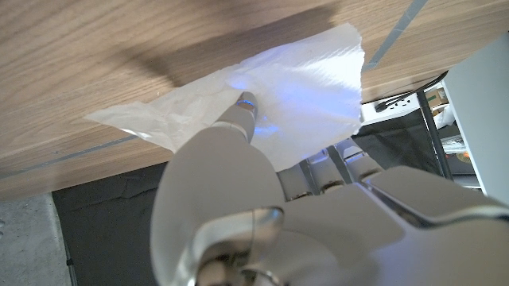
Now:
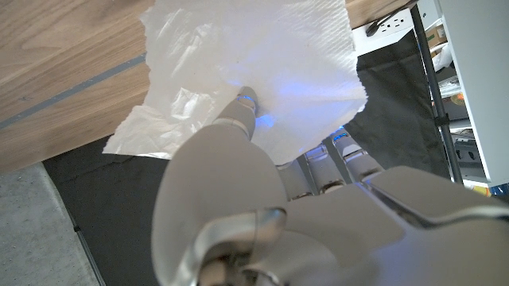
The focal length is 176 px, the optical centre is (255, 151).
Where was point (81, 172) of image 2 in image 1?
[86, 203]
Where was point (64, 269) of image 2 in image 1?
out of view
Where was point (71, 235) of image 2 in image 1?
[62, 269]
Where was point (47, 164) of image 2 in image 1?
[55, 194]
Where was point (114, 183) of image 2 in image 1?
[117, 218]
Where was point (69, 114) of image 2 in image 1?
[91, 160]
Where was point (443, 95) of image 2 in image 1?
[447, 152]
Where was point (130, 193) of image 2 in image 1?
[131, 230]
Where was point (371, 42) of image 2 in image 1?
[379, 115]
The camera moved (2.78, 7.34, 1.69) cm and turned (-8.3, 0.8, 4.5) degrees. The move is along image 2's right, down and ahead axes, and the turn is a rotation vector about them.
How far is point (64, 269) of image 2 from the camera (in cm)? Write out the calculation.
Same point in image 1: out of view, so can't triangulate
Depth ≈ 80.1 cm
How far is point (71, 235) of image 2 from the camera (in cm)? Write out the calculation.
Same point in image 1: (62, 269)
Lens distortion: small, but non-square pixels can throw off triangulation
Depth ≈ 85.3 cm
